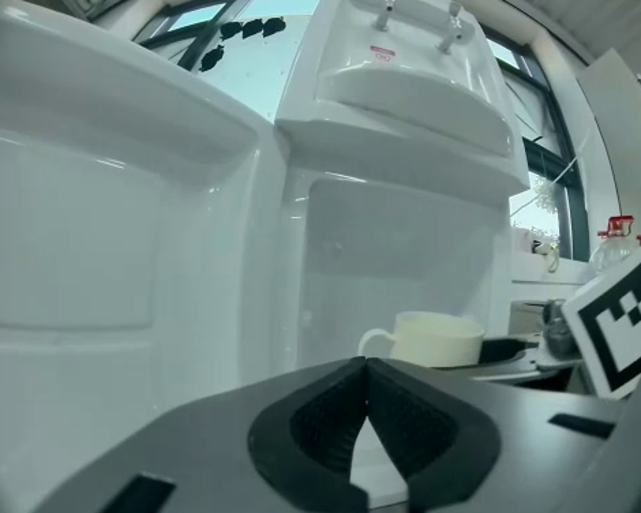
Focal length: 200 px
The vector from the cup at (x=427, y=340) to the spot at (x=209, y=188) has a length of 20.1 cm.
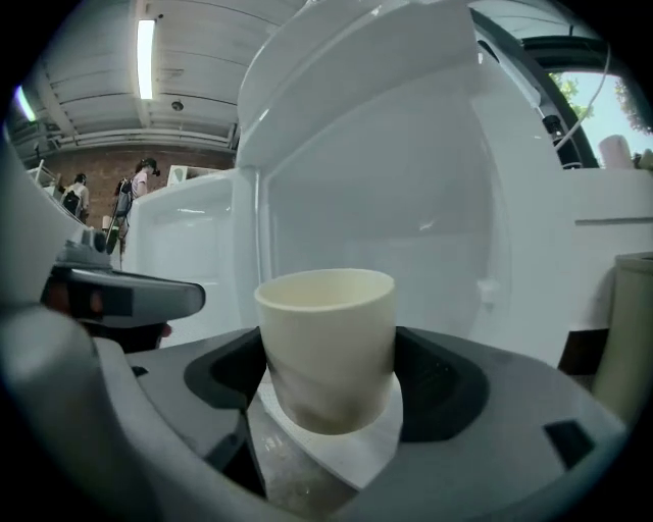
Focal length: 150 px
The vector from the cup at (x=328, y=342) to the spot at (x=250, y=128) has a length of 22.2 cm.
